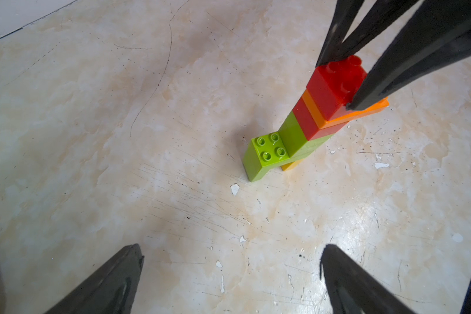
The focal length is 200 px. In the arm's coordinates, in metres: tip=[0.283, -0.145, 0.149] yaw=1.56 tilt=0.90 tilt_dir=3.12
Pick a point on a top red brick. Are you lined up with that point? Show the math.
Top red brick: pixel (333, 84)
Where the gripper would land if lowered vertically: (226, 248)
Gap right in the image ≈ 0.072 m
Gap up in the image ≈ 0.095 m
Image right, in the arm's axes = (cos(yaw), sin(yaw)) = (cos(1.56), sin(1.56)) = (0.011, 1.000)
Image up, in the arm's axes = (-sin(yaw), cos(yaw)) = (-1.000, 0.011)
Move = gap right · image right + gap up · image up = 0.072 · (0.011, 1.000) + 0.095 · (-1.000, 0.011) = (-0.094, 0.073) m
New position = tip + move = (0.283, -0.145) + (-0.094, 0.073) = (0.189, -0.072) m
Distance to move = √((-0.094)² + 0.073²) = 0.119 m
Lined up (within 0.02 m)? 0.119 ≥ 0.02, so no
